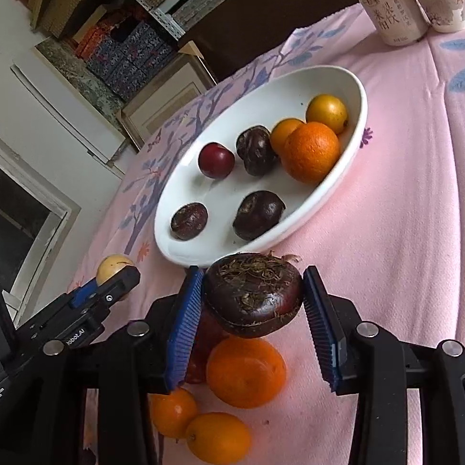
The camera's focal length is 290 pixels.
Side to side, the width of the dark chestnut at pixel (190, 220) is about 42 millimeters.
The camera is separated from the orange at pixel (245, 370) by 134 millimeters.
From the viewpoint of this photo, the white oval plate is 346 millimeters away.
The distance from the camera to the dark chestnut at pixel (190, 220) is 285 millimeters.
